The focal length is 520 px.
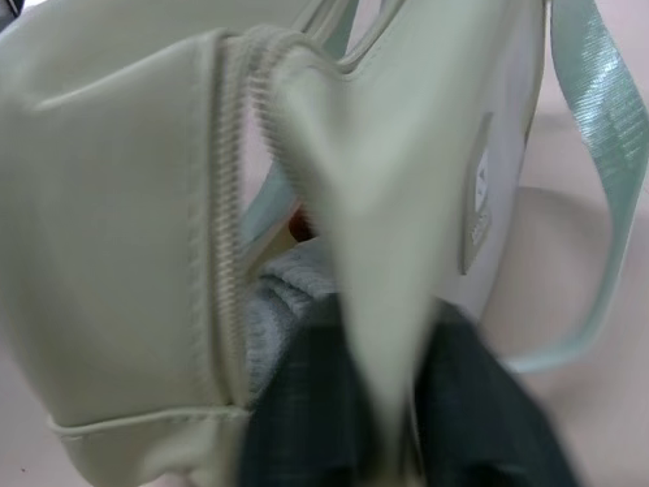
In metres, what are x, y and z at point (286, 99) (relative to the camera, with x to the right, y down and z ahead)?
(-0.005, -0.021, 0.077)

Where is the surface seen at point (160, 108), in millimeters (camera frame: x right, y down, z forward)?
(-24, -19, 75)

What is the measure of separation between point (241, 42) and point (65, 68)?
0.108 ft

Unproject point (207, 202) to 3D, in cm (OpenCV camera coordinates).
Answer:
(-1.7, -0.6, 7.6)

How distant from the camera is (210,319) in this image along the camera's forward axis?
8.1 cm

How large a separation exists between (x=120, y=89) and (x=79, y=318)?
0.125ft

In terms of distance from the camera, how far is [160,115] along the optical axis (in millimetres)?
75

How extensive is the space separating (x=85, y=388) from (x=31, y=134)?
0.04 m

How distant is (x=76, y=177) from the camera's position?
80 millimetres

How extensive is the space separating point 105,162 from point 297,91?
3.1cm

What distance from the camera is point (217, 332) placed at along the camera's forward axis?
0.08 meters

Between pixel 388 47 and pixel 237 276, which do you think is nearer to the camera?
pixel 237 276

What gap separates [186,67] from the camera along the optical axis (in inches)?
2.88

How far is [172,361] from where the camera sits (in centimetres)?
8.6

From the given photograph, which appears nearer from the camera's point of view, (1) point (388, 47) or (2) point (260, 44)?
(2) point (260, 44)

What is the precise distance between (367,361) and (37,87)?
0.223 ft

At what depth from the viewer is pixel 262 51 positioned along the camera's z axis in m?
0.07

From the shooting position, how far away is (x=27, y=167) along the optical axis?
82 mm

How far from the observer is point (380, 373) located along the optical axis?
0.07 metres

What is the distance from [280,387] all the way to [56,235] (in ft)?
0.15
